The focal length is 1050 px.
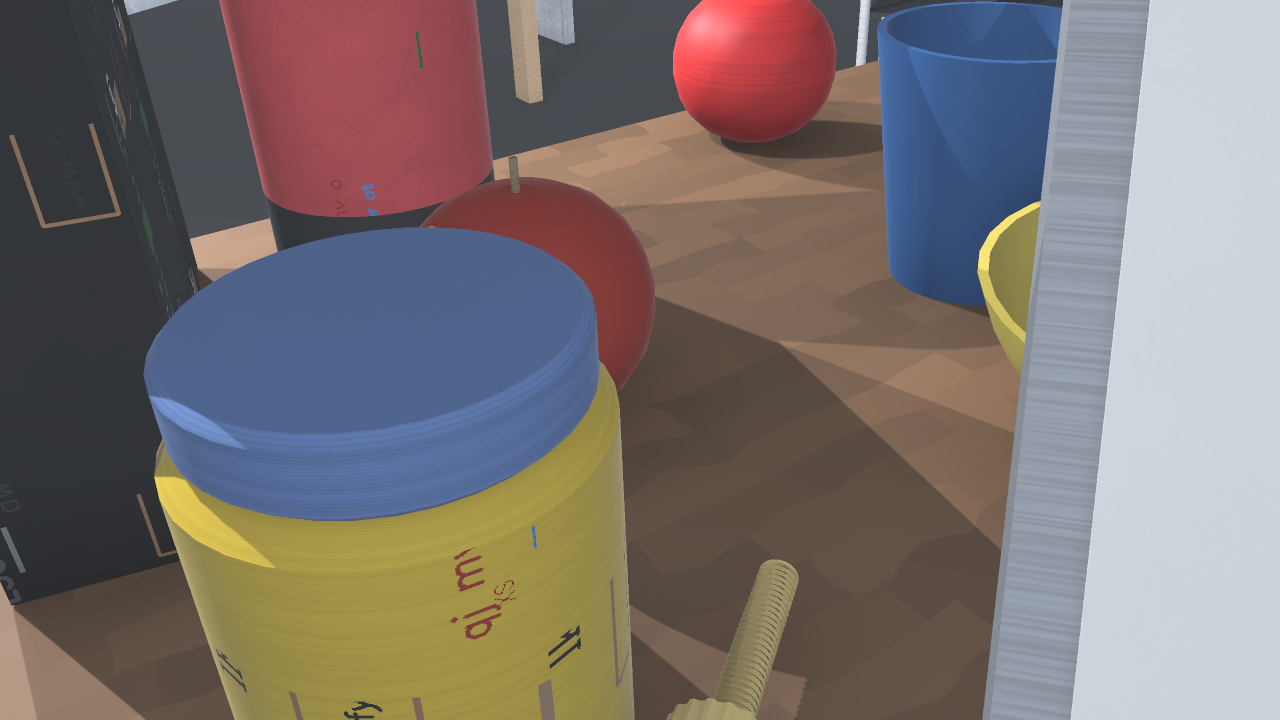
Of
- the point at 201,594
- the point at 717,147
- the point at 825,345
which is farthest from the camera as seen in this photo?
the point at 717,147

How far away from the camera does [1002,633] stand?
0.419 ft

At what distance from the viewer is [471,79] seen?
380 millimetres

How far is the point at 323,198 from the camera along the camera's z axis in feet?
1.220

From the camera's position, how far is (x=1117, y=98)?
0.128 meters

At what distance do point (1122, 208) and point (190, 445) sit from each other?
4.96 inches

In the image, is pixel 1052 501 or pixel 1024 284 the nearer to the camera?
pixel 1052 501

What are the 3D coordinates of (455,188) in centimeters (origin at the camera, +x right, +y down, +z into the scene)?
(-6.8, -6.3, 38.6)

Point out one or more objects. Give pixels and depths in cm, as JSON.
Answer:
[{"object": "cup", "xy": [961, 133], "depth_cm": 34.9}, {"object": "jar", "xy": [399, 482], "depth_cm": 14.3}]

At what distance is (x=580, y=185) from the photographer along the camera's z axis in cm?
49.9

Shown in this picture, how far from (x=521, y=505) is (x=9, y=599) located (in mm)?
186

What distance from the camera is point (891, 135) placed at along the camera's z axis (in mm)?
375

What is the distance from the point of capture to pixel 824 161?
0.516 meters

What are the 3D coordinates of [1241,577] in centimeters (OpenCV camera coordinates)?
(6.9, 2.5, 12.1)

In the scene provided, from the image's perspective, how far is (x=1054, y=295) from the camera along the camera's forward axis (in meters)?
0.128

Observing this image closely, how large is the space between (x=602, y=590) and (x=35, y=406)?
0.505 ft

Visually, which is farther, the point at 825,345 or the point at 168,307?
the point at 825,345

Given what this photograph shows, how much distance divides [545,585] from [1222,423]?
9.5cm
